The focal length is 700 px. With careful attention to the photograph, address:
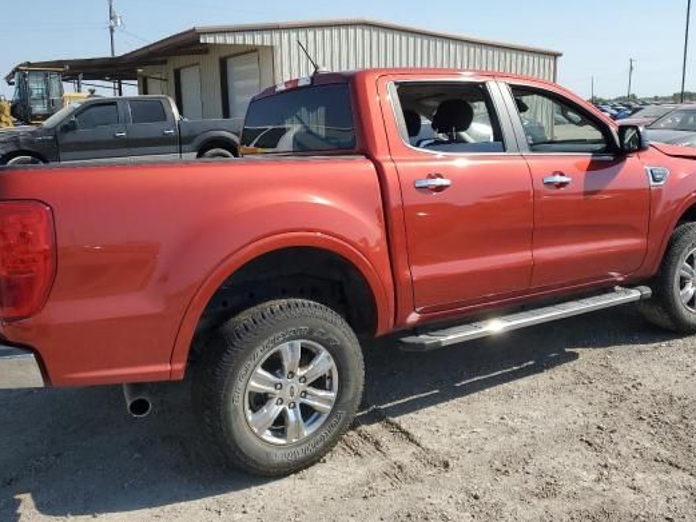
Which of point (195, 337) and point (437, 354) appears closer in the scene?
point (195, 337)

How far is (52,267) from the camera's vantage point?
2.71 m

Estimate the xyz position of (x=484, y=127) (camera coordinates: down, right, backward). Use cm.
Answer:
(-80, 82, -419)

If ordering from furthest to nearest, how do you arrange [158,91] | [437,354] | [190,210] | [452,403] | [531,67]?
[158,91] > [531,67] > [437,354] > [452,403] > [190,210]

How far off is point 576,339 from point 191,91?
64.3ft

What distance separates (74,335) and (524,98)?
3.01 meters

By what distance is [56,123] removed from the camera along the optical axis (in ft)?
43.4

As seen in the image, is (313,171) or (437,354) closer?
(313,171)

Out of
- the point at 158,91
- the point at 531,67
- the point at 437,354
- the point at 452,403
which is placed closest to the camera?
the point at 452,403

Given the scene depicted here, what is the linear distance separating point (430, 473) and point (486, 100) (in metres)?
2.20

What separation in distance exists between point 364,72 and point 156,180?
145cm

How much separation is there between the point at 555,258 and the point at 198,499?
2.45 metres

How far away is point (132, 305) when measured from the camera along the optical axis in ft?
9.40

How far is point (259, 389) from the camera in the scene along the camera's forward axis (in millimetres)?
3219

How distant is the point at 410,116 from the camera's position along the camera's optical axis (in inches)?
153

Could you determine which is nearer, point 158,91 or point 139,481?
point 139,481

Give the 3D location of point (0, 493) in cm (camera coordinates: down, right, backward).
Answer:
(106, -158, -323)

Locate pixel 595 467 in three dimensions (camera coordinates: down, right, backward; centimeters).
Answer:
(97, 116, -331)

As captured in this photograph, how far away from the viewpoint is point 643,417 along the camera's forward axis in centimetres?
382

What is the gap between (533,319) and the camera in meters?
4.06

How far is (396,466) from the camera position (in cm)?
337

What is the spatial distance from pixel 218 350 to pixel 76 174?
0.96 m

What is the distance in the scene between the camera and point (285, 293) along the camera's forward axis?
3.52 m
